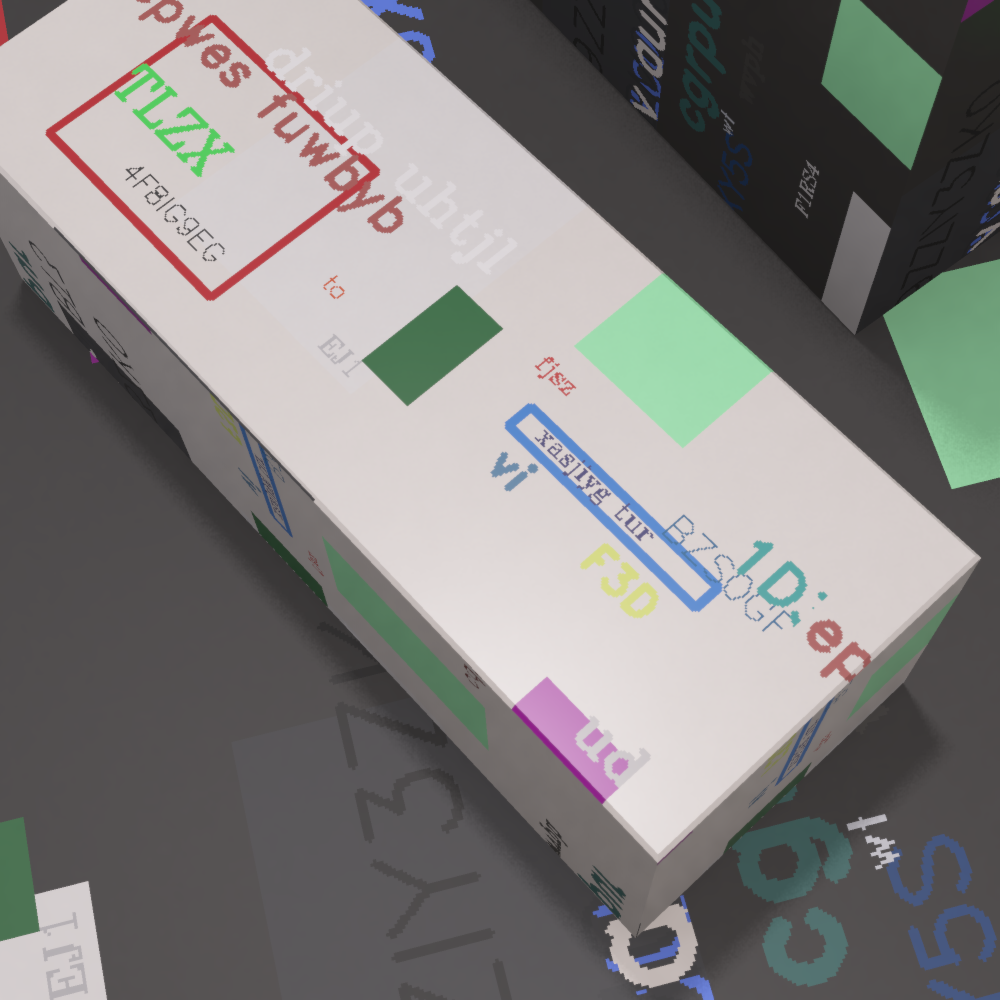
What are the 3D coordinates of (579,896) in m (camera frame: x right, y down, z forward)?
(0.015, 0.074, 0.326)

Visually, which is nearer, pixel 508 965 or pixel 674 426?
pixel 674 426

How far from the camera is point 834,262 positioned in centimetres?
36.0

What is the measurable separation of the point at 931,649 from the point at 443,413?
0.380ft

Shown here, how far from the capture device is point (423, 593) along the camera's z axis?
0.280m

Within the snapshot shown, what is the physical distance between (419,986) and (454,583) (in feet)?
0.280

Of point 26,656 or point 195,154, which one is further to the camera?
point 26,656

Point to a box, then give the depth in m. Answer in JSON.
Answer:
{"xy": [469, 419], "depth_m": 0.292}

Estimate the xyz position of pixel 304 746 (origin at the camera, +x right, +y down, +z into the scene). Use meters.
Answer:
(-0.038, 0.048, 0.338)

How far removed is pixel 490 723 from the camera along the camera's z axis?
0.294m

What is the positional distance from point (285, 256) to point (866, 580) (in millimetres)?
114

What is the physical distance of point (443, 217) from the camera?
0.308m

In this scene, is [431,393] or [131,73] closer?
[431,393]

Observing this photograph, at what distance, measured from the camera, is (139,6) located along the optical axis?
1.078 feet

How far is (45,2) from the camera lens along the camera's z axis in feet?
1.354

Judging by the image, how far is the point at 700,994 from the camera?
31.8 cm

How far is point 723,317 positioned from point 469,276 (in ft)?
0.292

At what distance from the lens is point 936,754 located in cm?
33.5
